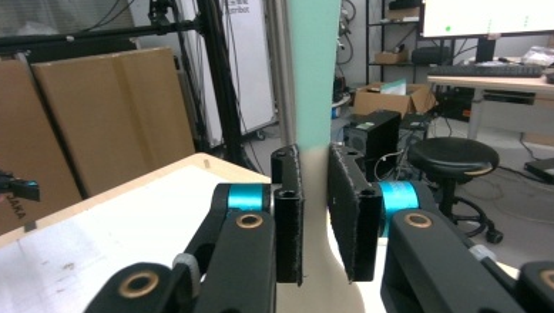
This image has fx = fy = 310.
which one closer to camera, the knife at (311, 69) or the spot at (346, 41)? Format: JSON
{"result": "knife at (311, 69)"}

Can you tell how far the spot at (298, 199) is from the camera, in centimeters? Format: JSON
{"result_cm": 7.5}

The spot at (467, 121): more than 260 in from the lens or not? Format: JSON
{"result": false}

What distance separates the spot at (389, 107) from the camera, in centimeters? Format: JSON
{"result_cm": 267.0}

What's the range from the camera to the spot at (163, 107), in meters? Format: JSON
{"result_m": 2.107}

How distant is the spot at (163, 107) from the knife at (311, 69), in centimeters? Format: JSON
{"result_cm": 218.3}

